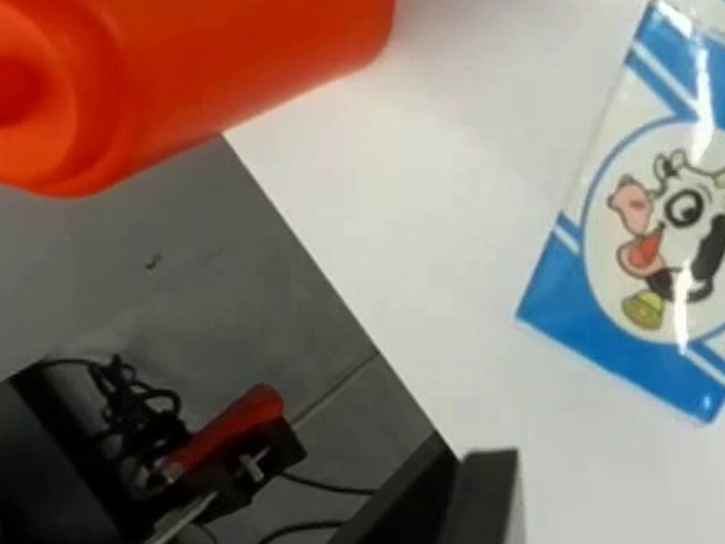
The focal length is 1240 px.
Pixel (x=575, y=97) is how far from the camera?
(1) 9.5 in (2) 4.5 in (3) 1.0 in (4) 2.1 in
(1) 9.5 in
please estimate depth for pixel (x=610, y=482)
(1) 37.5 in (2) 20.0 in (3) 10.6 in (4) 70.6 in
(3) 10.6 in
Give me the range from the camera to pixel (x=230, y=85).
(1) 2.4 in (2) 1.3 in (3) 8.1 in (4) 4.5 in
(3) 8.1 in
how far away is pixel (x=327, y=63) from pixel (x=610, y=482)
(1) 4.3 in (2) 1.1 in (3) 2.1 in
(1) 4.3 in
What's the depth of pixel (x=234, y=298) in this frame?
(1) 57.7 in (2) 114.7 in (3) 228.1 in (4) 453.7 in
(1) 57.7 in
